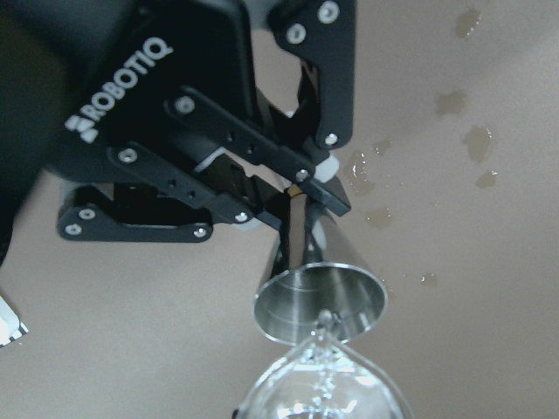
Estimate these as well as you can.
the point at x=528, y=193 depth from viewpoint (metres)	0.287
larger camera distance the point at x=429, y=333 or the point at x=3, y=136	point at x=429, y=333
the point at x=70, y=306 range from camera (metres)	0.392
